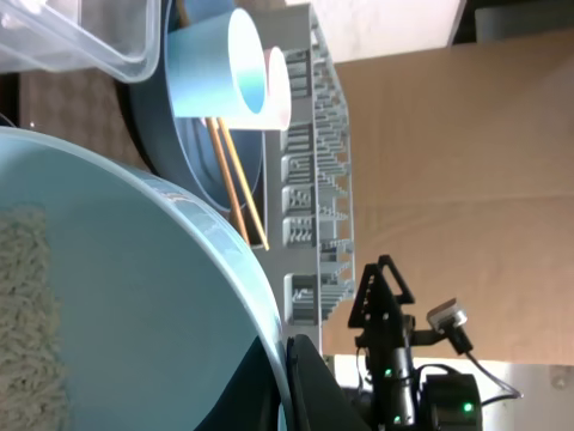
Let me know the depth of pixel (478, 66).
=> ~40.8 in
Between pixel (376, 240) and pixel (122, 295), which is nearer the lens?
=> pixel (122, 295)
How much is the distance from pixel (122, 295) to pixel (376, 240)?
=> ~38.9 in
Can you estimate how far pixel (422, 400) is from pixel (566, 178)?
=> ~31.4 in
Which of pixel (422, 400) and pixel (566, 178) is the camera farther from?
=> pixel (566, 178)
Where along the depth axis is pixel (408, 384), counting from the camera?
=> ~19.1 in
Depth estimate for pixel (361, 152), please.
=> ~42.9 in
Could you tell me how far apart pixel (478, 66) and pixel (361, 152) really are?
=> ~14.8 in
